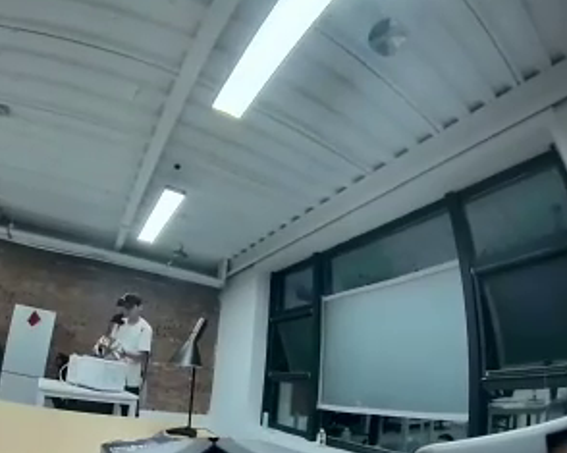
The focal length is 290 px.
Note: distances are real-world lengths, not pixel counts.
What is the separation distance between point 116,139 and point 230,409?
361.0 cm

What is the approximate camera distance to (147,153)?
229.3 cm

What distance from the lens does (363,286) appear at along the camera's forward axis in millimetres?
3120

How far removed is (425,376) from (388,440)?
0.69 m

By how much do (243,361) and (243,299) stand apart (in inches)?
36.59

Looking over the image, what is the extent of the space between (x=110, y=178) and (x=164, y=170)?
2.082 ft

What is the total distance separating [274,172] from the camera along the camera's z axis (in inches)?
112.67

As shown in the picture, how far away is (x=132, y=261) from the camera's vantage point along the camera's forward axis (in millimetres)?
3824

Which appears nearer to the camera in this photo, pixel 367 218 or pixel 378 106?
pixel 378 106

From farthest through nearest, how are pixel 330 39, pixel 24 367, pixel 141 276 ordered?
pixel 141 276
pixel 24 367
pixel 330 39

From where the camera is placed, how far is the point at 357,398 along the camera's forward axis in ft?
8.30

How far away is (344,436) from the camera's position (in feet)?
8.21

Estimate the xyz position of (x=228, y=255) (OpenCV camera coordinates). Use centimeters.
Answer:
(-86.0, 44.6, 458.5)

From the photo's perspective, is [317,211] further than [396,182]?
Yes

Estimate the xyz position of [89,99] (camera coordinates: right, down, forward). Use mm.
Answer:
(-1406, -1065, 1925)

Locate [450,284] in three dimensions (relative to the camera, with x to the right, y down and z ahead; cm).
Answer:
(138.6, 41.6, 233.5)

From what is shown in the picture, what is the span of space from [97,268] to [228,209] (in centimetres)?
227.3

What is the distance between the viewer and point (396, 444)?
2.11 metres

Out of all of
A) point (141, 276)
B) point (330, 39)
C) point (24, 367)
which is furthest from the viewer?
point (141, 276)

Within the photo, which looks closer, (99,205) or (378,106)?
(378,106)

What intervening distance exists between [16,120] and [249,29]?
2.09 metres

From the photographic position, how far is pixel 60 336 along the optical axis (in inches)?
119.04

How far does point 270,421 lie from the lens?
325.5 cm
